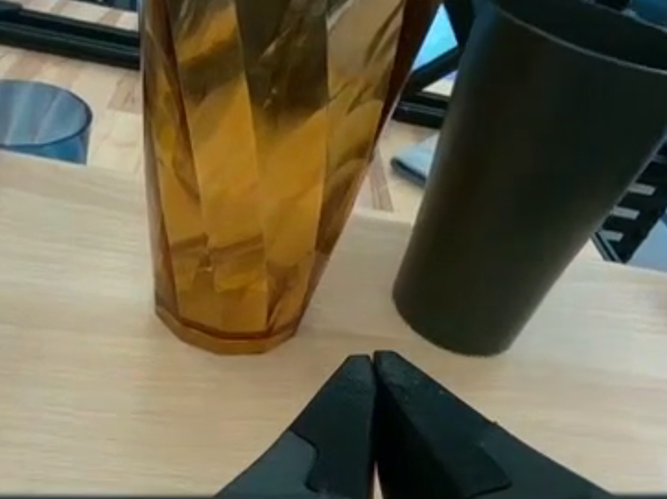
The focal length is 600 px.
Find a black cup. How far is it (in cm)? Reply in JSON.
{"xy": [527, 177], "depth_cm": 19.5}
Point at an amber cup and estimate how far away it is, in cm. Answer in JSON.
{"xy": [262, 140], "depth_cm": 16.4}
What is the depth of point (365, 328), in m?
0.258
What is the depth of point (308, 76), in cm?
15.2
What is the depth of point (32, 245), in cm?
24.8
